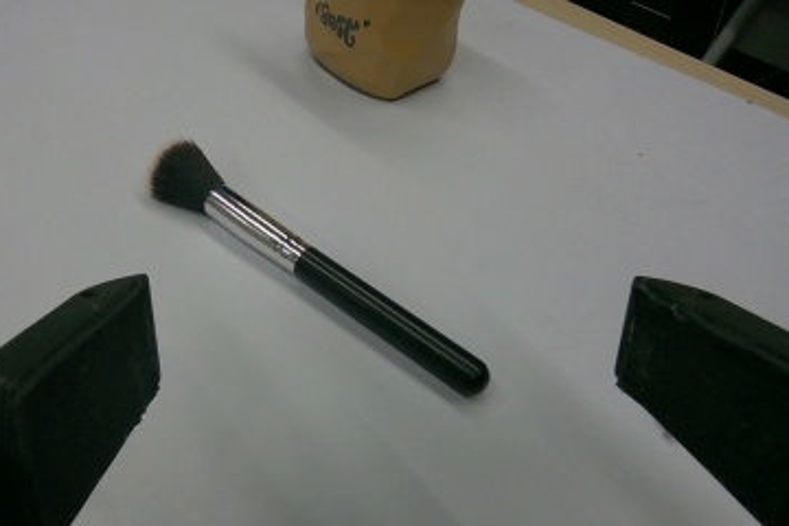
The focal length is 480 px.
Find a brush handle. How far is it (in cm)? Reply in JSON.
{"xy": [415, 338], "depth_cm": 15.1}
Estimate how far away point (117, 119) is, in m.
0.226
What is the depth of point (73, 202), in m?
0.191
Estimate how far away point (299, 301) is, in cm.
17.0
